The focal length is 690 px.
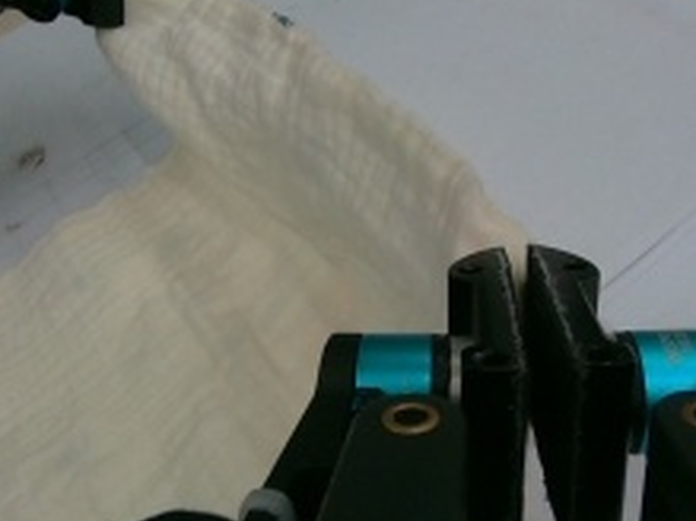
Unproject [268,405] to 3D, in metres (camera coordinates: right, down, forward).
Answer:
(-0.027, 0.050, 0.244)

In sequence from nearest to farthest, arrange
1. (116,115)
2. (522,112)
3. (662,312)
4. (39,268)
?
(662,312) → (522,112) → (39,268) → (116,115)

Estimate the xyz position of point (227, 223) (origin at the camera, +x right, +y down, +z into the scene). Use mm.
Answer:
(-52, -16, 314)

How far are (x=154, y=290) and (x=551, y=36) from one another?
21.4 cm

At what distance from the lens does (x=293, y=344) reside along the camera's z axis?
25.7cm

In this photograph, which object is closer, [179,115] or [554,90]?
[179,115]

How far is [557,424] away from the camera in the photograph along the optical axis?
0.273 ft

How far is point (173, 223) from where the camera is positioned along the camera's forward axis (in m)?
0.33

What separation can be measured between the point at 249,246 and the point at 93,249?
0.08 m

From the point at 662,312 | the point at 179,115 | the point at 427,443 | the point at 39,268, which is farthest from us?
the point at 39,268

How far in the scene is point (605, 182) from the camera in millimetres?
253

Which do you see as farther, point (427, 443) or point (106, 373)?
point (106, 373)

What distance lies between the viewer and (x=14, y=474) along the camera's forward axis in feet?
0.87

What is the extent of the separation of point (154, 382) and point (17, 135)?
9.16 inches

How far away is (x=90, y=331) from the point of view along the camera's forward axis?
30.1 cm

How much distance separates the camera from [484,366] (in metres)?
0.08

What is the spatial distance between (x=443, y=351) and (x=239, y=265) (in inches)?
8.53

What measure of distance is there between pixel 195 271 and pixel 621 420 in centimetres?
24.6

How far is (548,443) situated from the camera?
8.6 centimetres

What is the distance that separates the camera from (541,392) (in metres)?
0.09

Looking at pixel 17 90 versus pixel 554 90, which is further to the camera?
pixel 17 90

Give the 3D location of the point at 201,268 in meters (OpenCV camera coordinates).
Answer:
(-0.060, 0.004, 0.302)

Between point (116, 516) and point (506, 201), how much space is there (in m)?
0.18
